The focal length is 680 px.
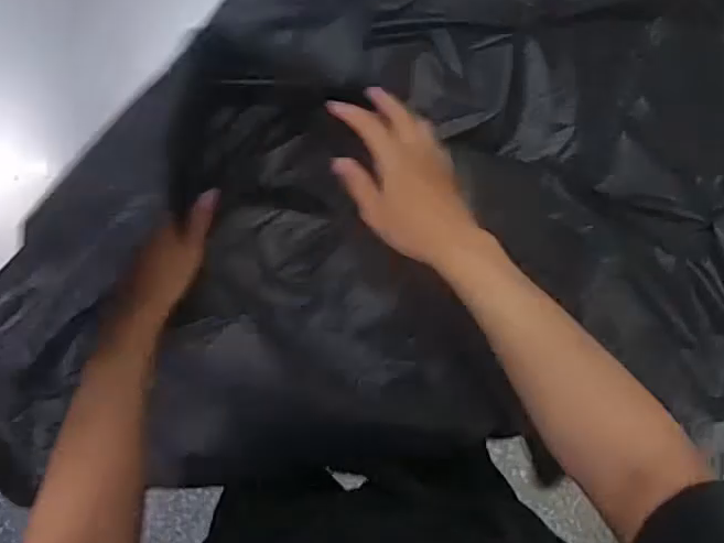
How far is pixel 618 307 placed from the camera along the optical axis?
0.686 meters

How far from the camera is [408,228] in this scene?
53.7 cm

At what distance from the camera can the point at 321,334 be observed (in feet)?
2.194

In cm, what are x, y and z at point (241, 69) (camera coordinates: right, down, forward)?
(-11.6, -18.8, 61.4)

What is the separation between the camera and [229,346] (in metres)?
0.674

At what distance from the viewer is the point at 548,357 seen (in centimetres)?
44.8

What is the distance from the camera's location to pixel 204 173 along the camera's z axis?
24.91 inches

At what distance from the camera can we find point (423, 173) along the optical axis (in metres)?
0.556

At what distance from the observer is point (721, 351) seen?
68.4 cm

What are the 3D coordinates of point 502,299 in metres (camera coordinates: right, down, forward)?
(0.101, 0.021, 0.488)

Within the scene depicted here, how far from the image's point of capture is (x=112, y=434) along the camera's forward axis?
1.518ft
